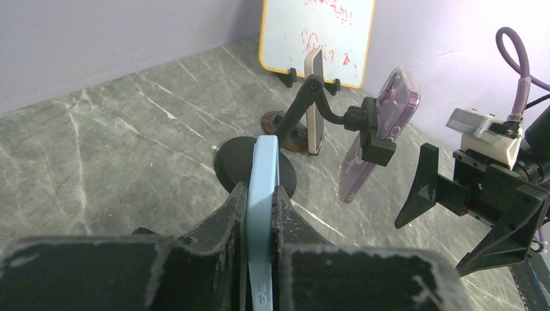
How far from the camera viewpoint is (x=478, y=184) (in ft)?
1.155

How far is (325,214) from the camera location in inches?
14.98

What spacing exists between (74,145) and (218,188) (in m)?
0.151

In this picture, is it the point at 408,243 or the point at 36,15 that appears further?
the point at 408,243

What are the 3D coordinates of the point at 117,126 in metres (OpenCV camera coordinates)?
(-0.179, -0.036, 0.317)

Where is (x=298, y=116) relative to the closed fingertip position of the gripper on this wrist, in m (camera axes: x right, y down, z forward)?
(0.033, -0.062, 0.156)

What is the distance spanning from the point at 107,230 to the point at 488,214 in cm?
42.9

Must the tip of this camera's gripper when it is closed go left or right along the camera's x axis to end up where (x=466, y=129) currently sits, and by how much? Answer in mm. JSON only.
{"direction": "right", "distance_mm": 218}

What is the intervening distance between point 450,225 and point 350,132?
0.257 m

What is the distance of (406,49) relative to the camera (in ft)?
2.623

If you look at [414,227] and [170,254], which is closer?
[170,254]

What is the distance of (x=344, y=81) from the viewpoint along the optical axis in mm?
714

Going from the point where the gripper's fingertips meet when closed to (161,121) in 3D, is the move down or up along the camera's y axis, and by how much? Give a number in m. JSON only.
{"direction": "up", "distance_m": 0.063}

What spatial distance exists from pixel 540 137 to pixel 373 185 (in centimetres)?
22.9

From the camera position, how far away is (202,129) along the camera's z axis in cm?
38.3

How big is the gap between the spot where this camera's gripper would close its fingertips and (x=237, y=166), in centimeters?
19.6

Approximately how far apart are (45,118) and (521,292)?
2.410 feet

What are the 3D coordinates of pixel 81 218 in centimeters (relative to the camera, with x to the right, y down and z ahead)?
(-16.2, 5.2, 23.3)

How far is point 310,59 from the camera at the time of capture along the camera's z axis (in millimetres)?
367

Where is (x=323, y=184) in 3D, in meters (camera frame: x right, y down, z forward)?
(0.075, 0.041, 0.425)

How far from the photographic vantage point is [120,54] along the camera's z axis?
0.365m

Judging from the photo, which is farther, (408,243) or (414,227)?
(414,227)

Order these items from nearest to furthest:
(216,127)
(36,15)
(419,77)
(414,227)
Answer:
(36,15) < (216,127) < (414,227) < (419,77)

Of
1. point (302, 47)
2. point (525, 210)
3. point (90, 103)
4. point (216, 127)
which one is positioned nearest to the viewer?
point (525, 210)

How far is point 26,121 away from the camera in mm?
270

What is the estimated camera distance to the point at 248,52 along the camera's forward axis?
24.90 inches

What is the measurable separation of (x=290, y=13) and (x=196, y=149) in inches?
15.07
